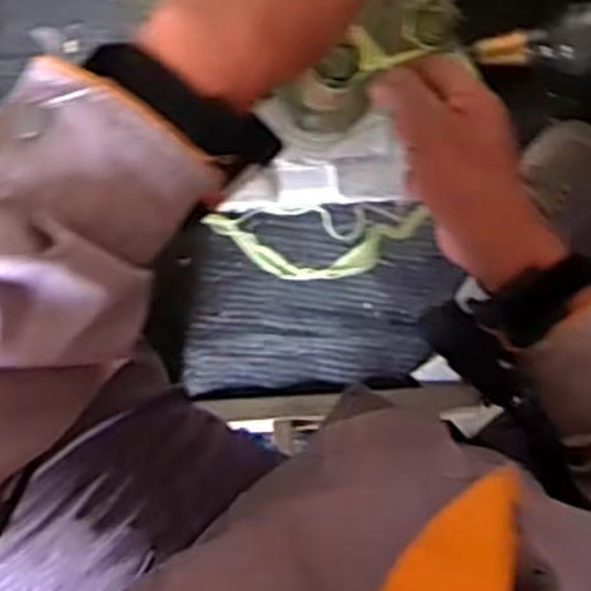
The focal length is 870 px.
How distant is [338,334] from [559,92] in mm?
347

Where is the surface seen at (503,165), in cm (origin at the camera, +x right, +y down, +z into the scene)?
(11.7, -7.3, 47.9)

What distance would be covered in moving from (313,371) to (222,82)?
576mm

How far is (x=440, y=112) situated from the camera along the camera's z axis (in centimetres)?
50.1

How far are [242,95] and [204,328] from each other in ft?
1.817

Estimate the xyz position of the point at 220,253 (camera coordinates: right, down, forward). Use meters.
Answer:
(-0.076, -0.045, 0.917)

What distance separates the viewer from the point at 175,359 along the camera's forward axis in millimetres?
929

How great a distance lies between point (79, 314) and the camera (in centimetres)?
36.1

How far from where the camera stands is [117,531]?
475mm

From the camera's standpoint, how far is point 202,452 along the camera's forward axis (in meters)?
0.529

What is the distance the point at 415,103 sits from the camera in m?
0.513

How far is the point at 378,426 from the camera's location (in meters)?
0.509

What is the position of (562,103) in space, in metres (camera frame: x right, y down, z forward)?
(0.285, -0.205, 0.904)

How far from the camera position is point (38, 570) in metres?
0.463

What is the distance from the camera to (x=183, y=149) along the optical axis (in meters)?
0.381

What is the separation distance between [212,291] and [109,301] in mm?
554
